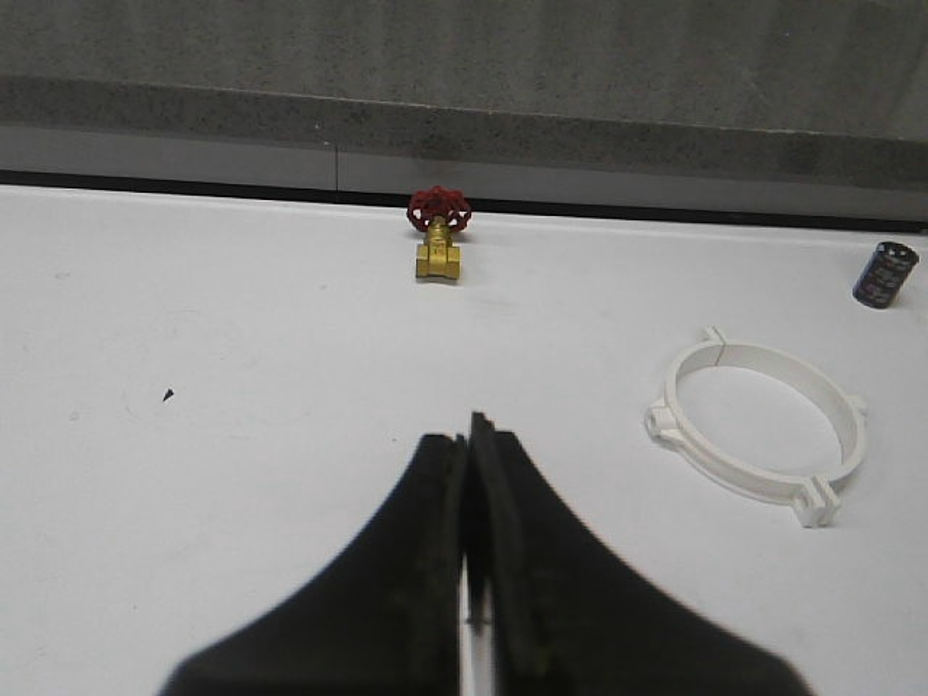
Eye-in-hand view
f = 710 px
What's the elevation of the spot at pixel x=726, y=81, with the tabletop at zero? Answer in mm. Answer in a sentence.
Its height is 120 mm.
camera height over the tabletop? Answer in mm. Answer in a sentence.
It's 335 mm up.
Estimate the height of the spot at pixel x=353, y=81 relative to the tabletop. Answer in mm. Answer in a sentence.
It's 100 mm up.
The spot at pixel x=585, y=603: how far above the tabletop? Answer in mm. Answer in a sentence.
Its height is 270 mm.
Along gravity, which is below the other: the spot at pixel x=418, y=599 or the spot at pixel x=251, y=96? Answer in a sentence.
The spot at pixel x=251, y=96 is lower.
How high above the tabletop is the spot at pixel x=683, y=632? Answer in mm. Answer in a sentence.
Its height is 273 mm.
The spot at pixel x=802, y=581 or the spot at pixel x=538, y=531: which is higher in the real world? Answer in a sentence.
It's the spot at pixel x=538, y=531.
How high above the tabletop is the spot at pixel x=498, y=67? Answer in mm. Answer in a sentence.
It's 114 mm up.
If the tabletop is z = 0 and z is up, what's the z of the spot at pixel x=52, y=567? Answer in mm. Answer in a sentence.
Its height is 0 mm.
